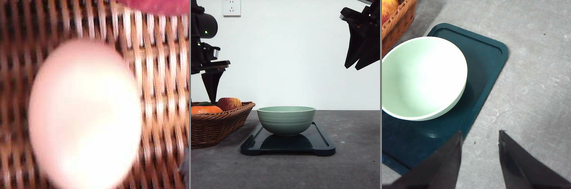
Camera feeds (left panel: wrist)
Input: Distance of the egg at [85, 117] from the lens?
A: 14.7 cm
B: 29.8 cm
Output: A
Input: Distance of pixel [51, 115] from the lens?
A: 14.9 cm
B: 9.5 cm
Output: A
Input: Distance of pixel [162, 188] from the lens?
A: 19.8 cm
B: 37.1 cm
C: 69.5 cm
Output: A
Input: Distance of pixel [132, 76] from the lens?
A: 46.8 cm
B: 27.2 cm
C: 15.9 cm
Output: C
